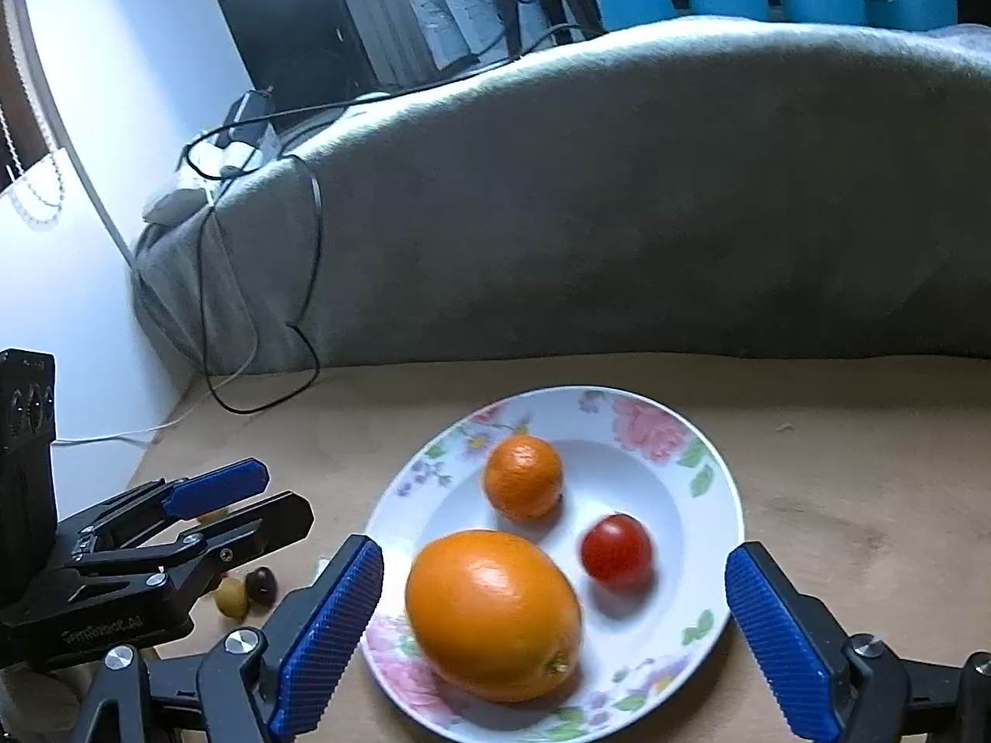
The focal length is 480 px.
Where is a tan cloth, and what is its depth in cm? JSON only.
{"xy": [942, 501], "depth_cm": 17.0}
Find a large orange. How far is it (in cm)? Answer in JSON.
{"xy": [492, 610], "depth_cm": 14.7}
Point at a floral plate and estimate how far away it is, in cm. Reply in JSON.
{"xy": [631, 455], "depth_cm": 23.1}
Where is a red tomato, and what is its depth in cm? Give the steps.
Position in the image: (618, 554)
Opposite edges: (588, 573), (648, 535)
Size in the image = sqrt((648 - 588)^2 + (573 - 535)^2) = 71 px
Actual size: about 2.9 cm
Depth = focal length * actual size / size in the image = 480 * 2.9 / 71 = 19.6 cm
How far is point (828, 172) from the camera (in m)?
0.177
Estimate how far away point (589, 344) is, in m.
0.312
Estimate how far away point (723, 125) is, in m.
0.180
